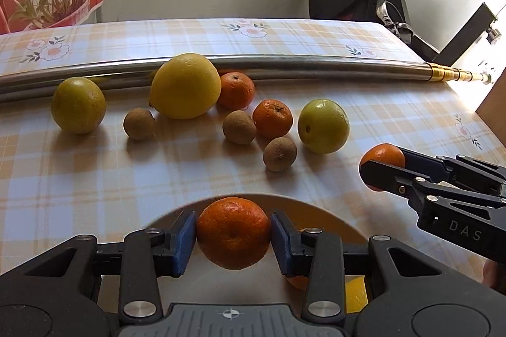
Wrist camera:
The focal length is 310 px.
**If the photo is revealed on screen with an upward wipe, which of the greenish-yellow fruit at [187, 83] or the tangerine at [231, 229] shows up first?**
The tangerine

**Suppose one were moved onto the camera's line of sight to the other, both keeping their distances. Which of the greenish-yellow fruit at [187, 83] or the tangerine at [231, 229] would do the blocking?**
The tangerine

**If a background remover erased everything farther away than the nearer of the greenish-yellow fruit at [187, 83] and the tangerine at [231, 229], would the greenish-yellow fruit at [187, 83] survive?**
No

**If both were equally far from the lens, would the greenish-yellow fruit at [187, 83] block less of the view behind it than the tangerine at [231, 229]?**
No

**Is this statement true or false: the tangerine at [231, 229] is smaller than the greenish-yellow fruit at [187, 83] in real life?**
True

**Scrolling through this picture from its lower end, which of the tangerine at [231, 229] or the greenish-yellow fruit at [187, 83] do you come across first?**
The tangerine

